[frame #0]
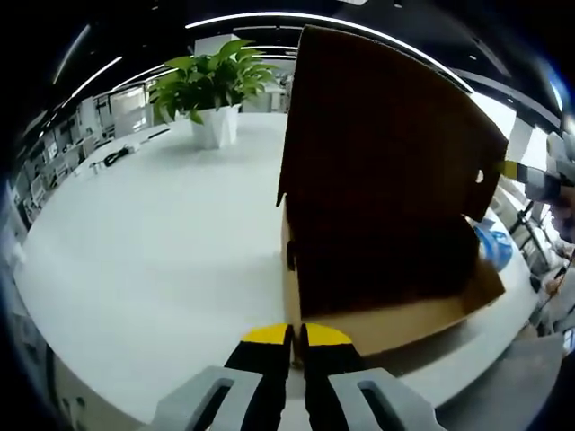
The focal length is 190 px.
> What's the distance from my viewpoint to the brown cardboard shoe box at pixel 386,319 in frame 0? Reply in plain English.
I'd say 17.7 cm.
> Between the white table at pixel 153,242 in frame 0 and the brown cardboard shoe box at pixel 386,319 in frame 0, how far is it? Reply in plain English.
My estimate is 34.1 cm.
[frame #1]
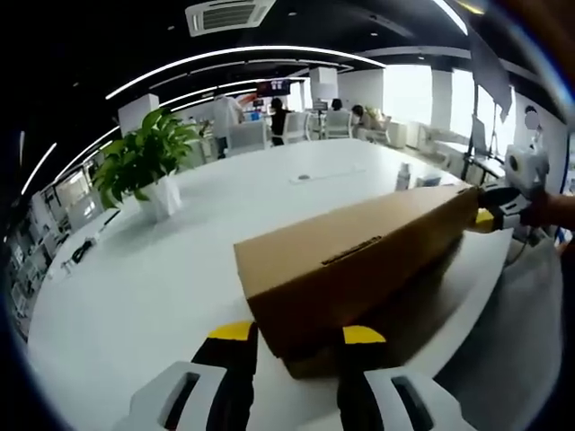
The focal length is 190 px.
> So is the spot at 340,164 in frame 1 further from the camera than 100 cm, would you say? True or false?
False.
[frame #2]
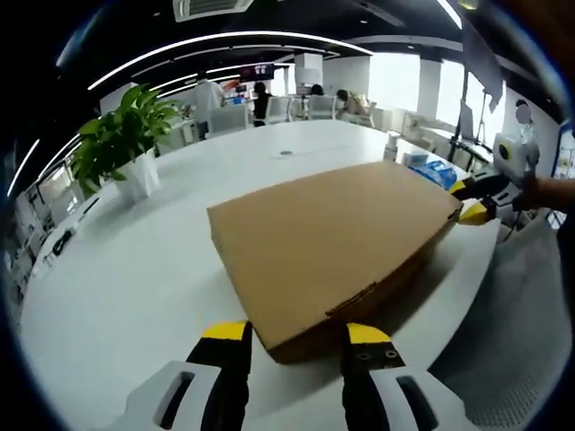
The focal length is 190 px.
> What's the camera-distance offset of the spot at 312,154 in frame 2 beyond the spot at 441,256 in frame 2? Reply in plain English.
By about 31.2 cm.
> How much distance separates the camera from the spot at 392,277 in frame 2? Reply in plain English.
The camera is 12.3 cm from the spot at 392,277 in frame 2.
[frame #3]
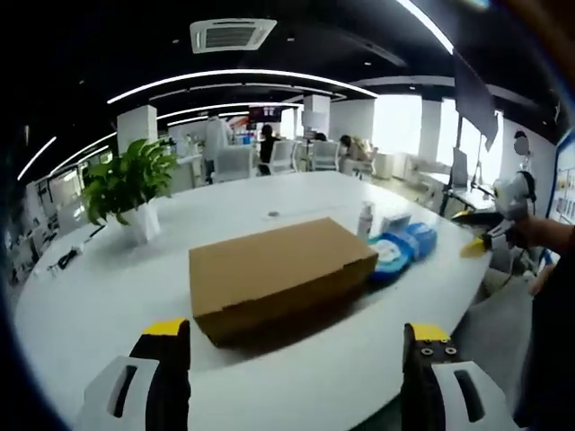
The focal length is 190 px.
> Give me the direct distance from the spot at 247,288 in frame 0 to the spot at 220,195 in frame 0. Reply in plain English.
It comes to 20.0 cm.
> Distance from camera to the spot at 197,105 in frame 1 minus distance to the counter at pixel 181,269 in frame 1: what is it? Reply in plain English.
The spot at 197,105 in frame 1 is farther by 436.4 cm.
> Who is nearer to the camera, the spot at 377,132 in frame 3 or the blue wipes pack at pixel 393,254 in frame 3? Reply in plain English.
The blue wipes pack at pixel 393,254 in frame 3 is closer to the camera.
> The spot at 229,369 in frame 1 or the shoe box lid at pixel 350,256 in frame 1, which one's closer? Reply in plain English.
The spot at 229,369 in frame 1.
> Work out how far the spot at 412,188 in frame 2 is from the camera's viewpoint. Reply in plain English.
Estimated at 20.6 cm.
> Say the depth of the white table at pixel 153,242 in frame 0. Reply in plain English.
The camera is 23.7 cm from the white table at pixel 153,242 in frame 0.
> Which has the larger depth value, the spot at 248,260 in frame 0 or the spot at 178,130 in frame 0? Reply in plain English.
the spot at 178,130 in frame 0
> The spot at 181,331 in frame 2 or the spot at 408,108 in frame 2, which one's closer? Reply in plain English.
The spot at 181,331 in frame 2 is closest.
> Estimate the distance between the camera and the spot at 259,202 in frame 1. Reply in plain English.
The depth is 50.2 cm.
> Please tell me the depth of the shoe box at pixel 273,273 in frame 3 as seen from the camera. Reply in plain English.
Roughly 26.4 cm.
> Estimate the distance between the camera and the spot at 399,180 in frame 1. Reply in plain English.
About 40.1 cm.
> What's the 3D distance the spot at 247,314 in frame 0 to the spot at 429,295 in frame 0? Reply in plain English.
About 22.8 cm, straight-line.
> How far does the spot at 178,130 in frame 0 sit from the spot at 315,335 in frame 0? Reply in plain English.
They're about 94.4 cm apart.
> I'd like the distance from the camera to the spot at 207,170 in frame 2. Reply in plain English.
Somewhere near 50.9 cm.
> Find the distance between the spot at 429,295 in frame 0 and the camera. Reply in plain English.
I'd estimate 19.7 cm.
